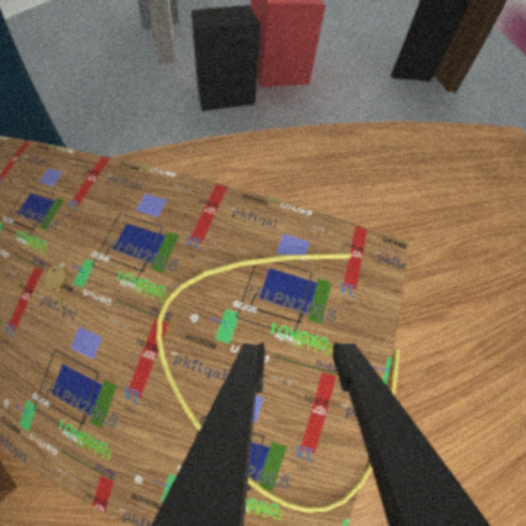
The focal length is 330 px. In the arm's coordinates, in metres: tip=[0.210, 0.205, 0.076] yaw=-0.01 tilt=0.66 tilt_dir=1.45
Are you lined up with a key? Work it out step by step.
Key: at (57, 282)
Spot straight below the gripper: (269, 377)
Error right in the picture ~ -0.237 m
Error up in the picture ~ 0.081 m
Picture right, in the arm's axes = (cos(yaw), sin(yaw)) = (cos(-0.01), sin(-0.01)) = (1.000, -0.010)
Picture up, in the arm's axes = (-sin(yaw), cos(yaw)) = (0.010, 1.000)
Move = error right * picture right + error up * picture up = -0.237 * (1.000, -0.010) + 0.081 * (0.010, 1.000) = (-0.236, 0.083) m
Target = tip + move = (0.210, 0.205) + (-0.236, 0.083) = (-0.026, 0.288) m
Distance to move = sqrt((-0.236)**2 + 0.083**2) = 0.250 m
Lined up (within 0.02 m)? 0.250 >= 0.02, so no
